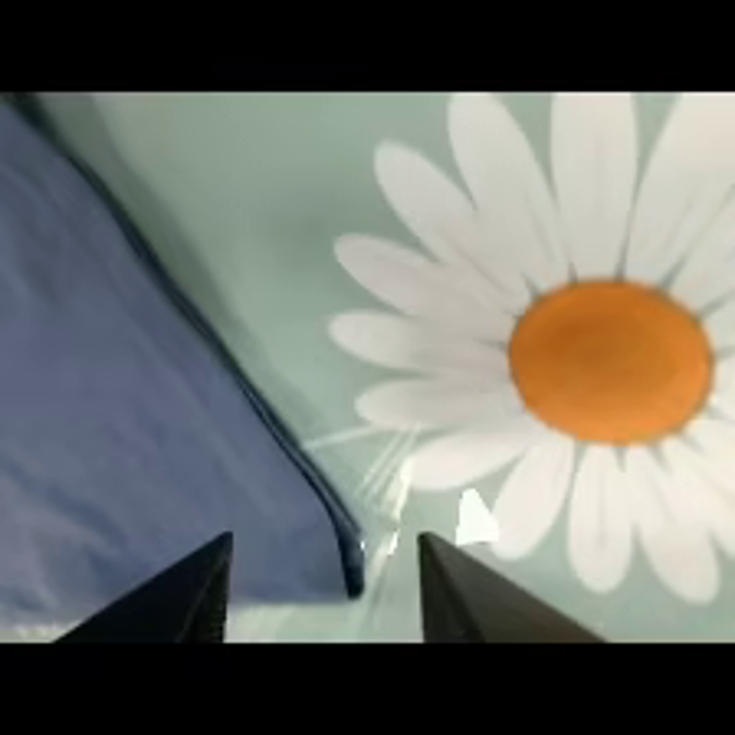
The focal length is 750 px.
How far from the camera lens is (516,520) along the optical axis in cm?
20.0

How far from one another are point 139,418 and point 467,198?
0.14 metres

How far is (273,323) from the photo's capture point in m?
0.20

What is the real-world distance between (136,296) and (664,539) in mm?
154

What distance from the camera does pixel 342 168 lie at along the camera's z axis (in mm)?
165

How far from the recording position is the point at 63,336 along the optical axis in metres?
0.24

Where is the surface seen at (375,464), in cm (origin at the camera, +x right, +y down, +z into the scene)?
(1.6, 1.6, 21.3)

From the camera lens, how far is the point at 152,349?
0.23 metres

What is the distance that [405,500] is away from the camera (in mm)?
216

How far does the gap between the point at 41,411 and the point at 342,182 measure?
0.515 ft

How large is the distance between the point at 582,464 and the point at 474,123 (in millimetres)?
84

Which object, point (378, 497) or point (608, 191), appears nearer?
point (608, 191)

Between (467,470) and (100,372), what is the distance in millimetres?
123

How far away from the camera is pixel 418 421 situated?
0.644 ft

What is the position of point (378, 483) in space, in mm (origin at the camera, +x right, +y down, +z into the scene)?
(17, 22, 217)

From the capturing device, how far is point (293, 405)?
0.702 feet

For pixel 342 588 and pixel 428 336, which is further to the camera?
pixel 342 588

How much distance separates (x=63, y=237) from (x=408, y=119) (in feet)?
0.37

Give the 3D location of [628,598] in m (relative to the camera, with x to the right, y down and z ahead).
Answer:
(0.082, 0.050, 0.199)

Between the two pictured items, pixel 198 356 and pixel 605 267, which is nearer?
pixel 605 267

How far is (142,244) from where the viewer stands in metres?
0.20
